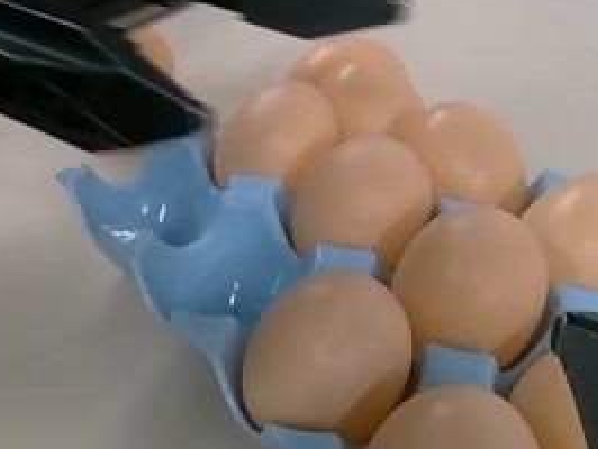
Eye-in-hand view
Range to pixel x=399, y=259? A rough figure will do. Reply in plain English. Pixel x=399, y=259 is at a depth of 251 mm.
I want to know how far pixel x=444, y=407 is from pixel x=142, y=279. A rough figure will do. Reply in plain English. As the crow flies, pixel x=444, y=407 to pixel x=142, y=279 is 94 mm.
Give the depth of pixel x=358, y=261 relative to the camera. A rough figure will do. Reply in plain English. Seen from the camera, pixel x=358, y=261 lies at a depth of 239 mm.
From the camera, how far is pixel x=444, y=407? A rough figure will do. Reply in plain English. In this image, the depth of pixel x=444, y=407 is roughly 187 mm.
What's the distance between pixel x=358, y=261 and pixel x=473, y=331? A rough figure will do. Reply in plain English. In the real scene, pixel x=358, y=261 and pixel x=473, y=331 are separated by 36 mm, point to point.
